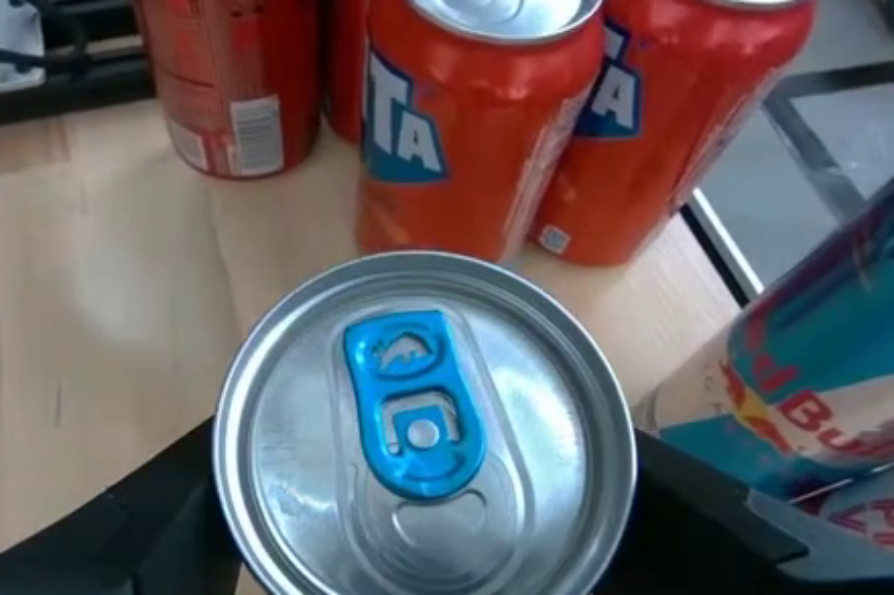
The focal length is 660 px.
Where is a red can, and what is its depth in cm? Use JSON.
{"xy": [230, 70], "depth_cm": 22.5}
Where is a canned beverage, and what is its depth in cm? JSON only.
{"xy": [423, 445], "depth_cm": 8.0}
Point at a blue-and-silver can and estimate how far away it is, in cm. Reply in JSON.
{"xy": [850, 376], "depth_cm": 14.5}
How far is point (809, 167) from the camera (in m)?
1.44
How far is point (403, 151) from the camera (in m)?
0.19
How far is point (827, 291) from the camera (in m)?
0.14
